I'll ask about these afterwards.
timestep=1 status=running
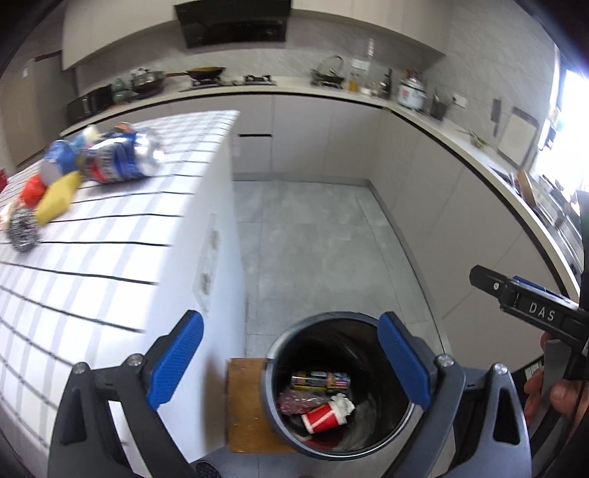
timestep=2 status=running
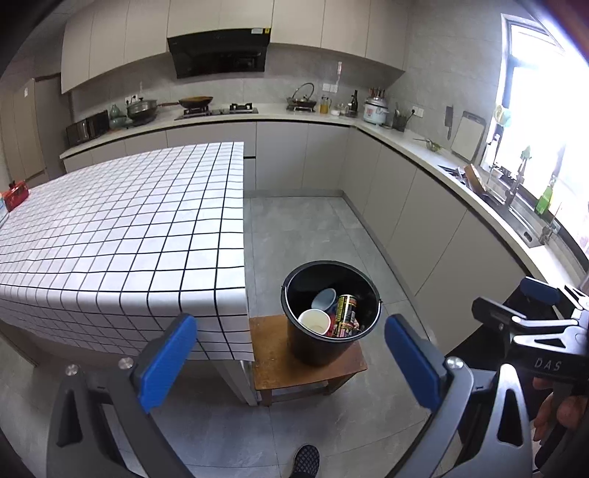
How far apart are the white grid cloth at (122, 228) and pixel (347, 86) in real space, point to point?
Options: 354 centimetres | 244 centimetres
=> 244 centimetres
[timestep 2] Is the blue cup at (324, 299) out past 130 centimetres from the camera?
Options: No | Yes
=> No
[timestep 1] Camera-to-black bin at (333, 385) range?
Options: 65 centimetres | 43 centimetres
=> 43 centimetres
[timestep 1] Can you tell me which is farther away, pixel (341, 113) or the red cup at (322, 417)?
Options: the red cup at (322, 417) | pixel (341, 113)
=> pixel (341, 113)
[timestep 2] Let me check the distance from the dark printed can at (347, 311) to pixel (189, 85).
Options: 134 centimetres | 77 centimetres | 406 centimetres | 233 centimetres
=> 233 centimetres
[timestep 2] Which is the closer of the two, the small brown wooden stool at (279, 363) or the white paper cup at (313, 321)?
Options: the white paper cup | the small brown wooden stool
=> the white paper cup
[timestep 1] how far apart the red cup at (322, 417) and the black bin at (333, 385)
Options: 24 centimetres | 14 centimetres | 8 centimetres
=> 8 centimetres
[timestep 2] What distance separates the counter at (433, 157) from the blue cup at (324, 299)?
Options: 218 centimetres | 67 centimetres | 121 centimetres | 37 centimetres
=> 121 centimetres
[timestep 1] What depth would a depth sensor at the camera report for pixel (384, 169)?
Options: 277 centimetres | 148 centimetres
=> 148 centimetres
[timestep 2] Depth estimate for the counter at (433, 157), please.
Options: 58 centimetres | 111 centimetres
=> 111 centimetres
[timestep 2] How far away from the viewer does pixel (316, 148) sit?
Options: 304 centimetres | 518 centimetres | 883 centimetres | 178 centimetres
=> 178 centimetres
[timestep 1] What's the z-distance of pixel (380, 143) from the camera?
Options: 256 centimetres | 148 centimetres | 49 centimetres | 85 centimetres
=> 148 centimetres
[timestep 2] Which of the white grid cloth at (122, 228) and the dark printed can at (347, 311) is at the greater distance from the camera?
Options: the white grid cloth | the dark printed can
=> the dark printed can
